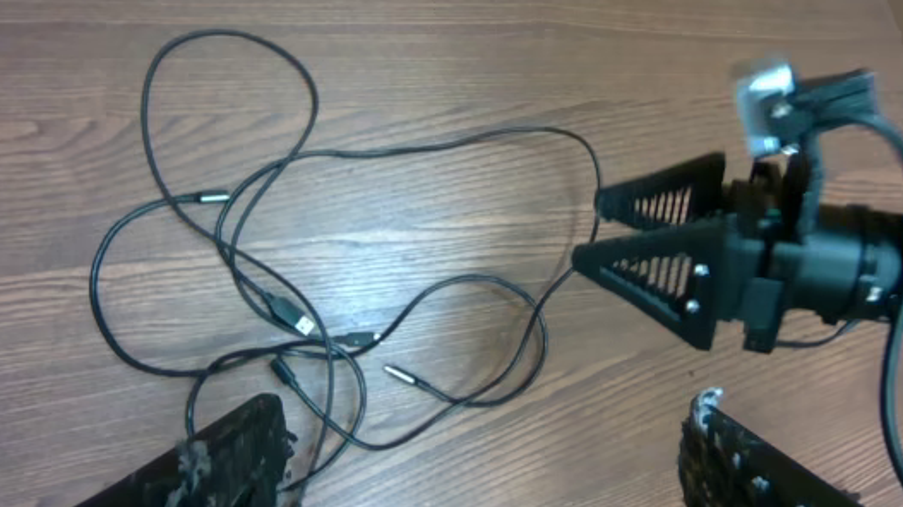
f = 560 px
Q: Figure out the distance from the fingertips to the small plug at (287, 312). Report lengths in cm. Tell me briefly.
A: Looks like 41cm.
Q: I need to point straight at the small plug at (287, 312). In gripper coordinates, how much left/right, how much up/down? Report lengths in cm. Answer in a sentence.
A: Go 17cm to the left and 20cm down.
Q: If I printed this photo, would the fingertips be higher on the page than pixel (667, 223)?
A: No.
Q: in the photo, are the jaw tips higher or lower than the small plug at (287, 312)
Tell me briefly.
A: In the photo, the jaw tips appear lower than the small plug at (287, 312).
